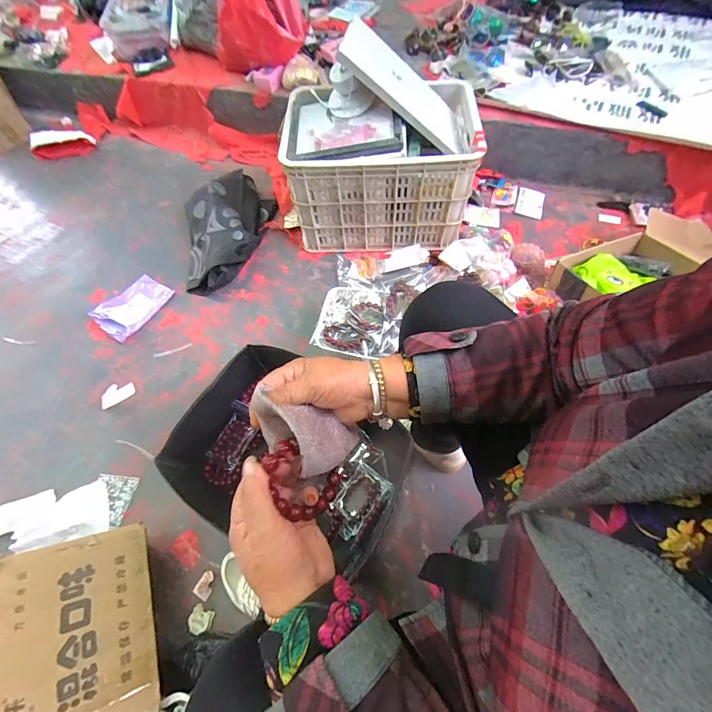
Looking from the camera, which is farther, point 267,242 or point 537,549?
point 267,242

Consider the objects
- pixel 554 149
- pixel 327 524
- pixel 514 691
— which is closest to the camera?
pixel 514 691

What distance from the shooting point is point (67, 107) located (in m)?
1.73

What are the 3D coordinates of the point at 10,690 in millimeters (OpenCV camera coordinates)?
(-463, 449, 460)

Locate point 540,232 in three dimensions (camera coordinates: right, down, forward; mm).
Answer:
(599, -401, 1109)

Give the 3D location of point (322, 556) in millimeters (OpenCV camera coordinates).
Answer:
(-27, 162, 276)

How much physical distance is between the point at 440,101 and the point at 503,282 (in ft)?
1.79

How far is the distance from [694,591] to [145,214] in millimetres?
1586

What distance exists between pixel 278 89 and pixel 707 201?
1.45 metres

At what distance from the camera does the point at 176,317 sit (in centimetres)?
102.0

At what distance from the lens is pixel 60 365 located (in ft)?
3.17

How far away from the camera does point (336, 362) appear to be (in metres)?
0.33

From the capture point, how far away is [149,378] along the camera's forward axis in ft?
3.03

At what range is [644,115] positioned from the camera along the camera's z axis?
3.403ft

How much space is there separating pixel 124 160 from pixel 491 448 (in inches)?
69.11

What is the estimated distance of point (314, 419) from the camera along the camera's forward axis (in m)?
0.32

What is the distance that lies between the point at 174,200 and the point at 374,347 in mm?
1049

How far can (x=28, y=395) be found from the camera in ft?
3.04

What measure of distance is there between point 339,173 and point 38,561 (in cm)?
96.6

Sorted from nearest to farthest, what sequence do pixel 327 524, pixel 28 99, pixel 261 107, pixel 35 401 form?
pixel 327 524 → pixel 35 401 → pixel 261 107 → pixel 28 99

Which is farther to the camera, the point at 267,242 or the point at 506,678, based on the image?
the point at 267,242

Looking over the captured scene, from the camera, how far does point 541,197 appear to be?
1.17 metres
